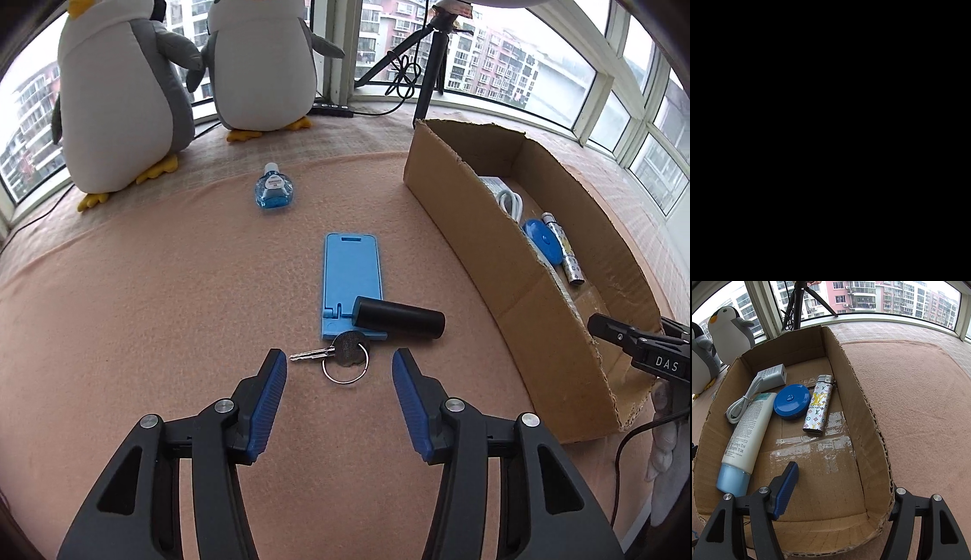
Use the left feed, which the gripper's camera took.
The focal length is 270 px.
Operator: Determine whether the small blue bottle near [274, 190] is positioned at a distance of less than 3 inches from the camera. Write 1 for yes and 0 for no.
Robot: 0
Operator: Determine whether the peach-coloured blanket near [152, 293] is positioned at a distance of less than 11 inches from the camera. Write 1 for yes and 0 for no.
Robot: 1
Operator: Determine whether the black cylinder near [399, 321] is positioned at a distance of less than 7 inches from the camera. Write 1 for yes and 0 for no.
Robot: 1
